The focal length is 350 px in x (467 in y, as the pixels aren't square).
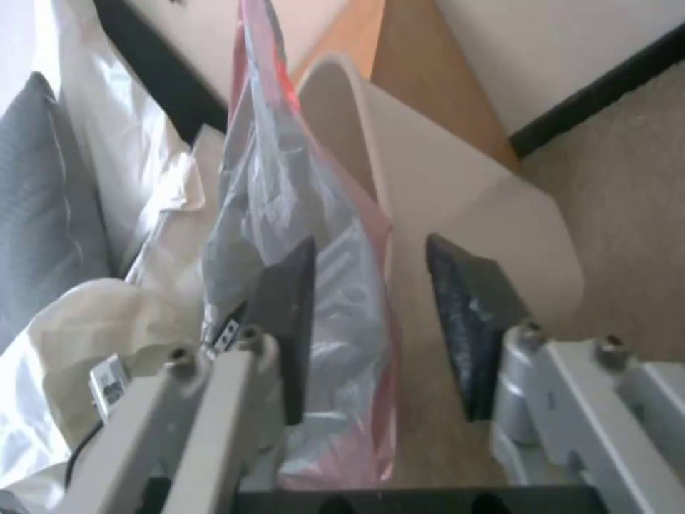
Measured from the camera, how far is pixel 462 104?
576mm

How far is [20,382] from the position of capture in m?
0.312

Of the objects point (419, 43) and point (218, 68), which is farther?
point (218, 68)

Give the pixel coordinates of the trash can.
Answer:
(457, 206)

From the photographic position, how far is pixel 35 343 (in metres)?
0.314

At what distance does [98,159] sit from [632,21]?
99.1 centimetres

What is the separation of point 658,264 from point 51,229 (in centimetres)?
100.2

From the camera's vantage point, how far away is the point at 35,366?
0.308m

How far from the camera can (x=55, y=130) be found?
25.44 inches

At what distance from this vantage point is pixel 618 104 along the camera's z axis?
638 millimetres

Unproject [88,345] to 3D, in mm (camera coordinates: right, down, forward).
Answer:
(-255, 66, 344)

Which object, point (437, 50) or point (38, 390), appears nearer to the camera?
point (38, 390)

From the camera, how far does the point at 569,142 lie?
685 mm

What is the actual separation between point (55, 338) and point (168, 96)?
556 mm

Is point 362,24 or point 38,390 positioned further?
point 362,24

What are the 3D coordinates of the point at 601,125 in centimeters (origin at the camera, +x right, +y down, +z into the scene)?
(48.7, -18.8, 64.9)

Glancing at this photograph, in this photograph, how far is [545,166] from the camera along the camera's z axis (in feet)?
2.309

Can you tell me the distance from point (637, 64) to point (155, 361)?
836 mm
